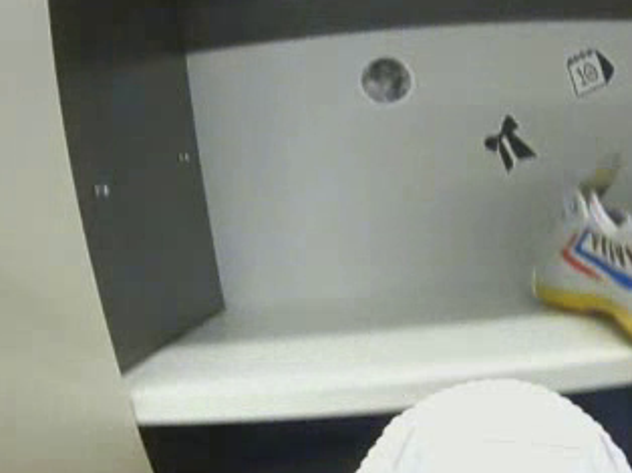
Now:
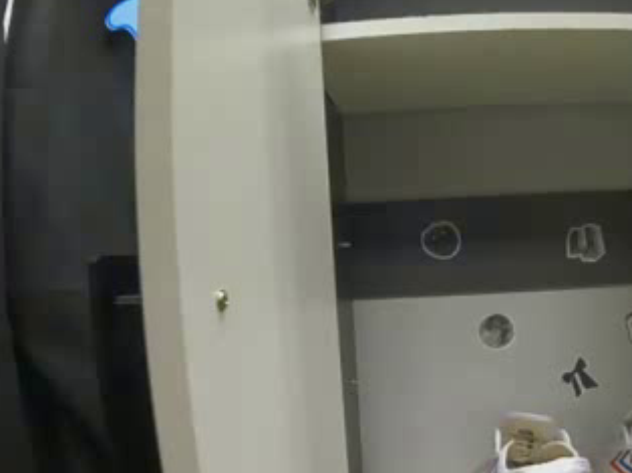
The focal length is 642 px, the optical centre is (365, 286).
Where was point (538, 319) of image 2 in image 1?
[444, 63]
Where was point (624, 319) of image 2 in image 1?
[567, 64]
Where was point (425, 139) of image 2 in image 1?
out of view
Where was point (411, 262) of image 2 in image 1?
out of view
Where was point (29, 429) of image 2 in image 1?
out of view
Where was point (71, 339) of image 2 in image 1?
out of view
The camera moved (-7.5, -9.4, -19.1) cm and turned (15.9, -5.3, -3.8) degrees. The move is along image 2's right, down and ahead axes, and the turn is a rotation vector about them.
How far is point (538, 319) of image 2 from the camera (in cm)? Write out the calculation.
Match in image 1: (444, 63)
Lens distortion: too large to triangulate
Depth by eye ≈ 68.7 cm
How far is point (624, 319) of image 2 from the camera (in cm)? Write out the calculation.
Match in image 1: (567, 64)
Lens distortion: too large to triangulate
Depth by eye ≈ 67.6 cm
